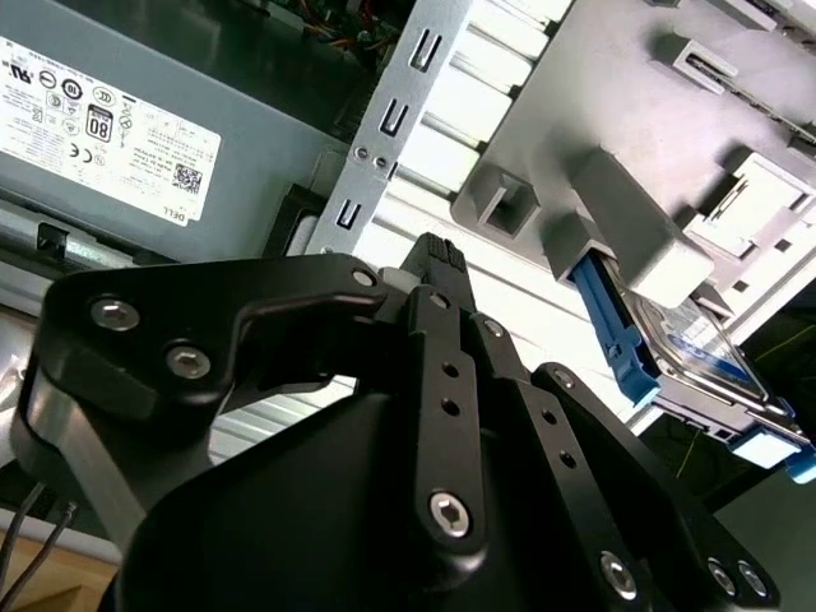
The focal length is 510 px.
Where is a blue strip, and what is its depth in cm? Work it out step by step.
Position in the image: (619, 338)
Edges: (598, 338), (629, 325)
Size in pixels = √((629 - 598)² + (338 - 325)²) = 34 px
True size ≈ 1.8 cm
Depth = focal length × true size / size in pixels = 510 × 1.8 / 34 = 27.0 cm
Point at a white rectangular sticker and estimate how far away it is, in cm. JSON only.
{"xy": [69, 124], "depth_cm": 18.2}
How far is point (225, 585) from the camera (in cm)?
5.2
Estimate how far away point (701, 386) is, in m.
0.244
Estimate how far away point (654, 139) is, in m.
0.322
